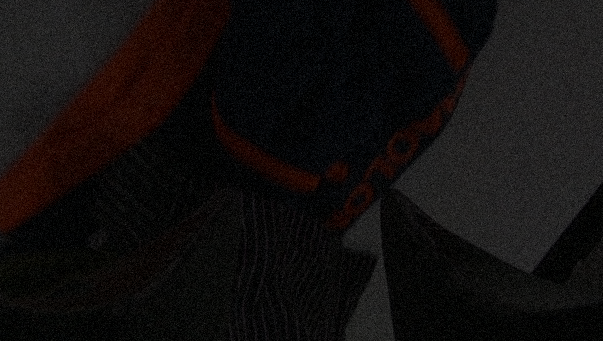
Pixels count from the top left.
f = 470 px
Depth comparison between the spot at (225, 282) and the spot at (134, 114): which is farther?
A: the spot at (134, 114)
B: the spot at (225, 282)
A
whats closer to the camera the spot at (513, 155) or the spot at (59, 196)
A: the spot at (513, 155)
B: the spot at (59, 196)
B
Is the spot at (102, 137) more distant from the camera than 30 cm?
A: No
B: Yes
A
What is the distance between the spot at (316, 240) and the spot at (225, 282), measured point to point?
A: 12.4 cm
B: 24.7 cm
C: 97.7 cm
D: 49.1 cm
A
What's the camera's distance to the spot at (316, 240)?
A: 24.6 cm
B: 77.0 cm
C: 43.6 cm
A
